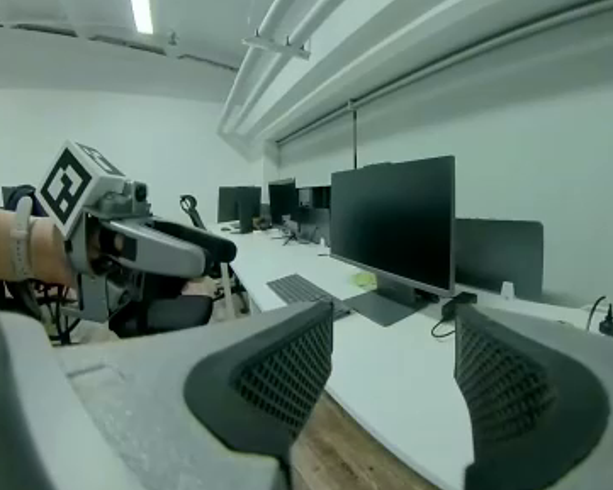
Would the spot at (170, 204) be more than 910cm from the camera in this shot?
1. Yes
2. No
2
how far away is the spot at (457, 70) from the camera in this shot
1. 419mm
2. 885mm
2
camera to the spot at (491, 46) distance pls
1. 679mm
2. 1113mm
1
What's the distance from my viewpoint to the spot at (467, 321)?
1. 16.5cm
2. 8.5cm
2
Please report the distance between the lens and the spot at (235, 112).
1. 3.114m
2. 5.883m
1
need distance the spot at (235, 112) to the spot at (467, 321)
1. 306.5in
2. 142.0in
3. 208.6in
2
